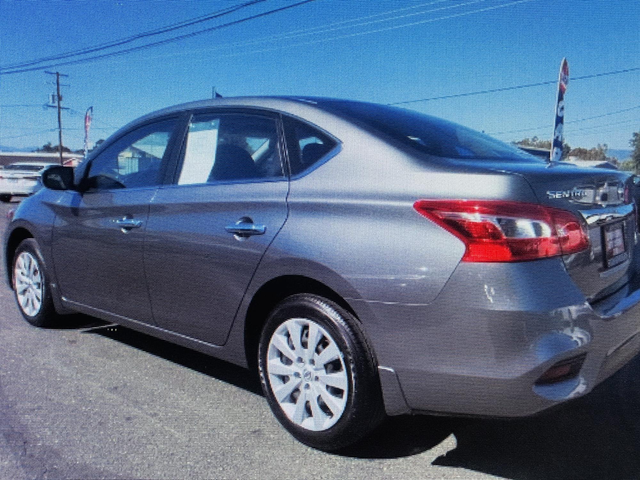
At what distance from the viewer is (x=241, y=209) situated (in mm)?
2789

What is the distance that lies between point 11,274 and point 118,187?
171cm

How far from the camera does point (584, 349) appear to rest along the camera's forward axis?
2.14 metres

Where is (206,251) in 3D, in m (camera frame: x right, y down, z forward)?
(-0.56, 0.06, 2.89)

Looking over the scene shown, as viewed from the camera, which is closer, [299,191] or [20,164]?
[299,191]

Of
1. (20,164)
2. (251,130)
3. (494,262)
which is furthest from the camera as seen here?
(20,164)

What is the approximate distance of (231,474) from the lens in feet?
7.97

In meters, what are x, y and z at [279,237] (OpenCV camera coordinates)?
(-0.18, -0.01, 2.58)

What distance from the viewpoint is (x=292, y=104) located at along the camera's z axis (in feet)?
9.64

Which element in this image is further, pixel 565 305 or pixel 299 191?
pixel 299 191

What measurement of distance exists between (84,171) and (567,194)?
303 centimetres

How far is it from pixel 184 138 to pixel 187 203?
0.47m

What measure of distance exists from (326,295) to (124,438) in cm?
117

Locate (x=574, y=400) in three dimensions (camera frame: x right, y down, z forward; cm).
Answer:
(95, 60, 219)

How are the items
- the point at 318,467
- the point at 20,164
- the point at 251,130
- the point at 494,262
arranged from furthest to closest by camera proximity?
the point at 20,164 → the point at 251,130 → the point at 318,467 → the point at 494,262

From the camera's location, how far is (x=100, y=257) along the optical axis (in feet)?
11.7

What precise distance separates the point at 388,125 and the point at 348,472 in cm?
157

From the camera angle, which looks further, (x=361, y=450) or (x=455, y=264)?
(x=361, y=450)

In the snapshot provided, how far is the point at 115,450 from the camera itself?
8.51 ft

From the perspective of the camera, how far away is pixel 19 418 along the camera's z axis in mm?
2898

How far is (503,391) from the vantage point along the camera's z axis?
2.12 m

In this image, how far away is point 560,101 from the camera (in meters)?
8.25

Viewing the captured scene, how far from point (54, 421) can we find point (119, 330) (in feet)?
5.28
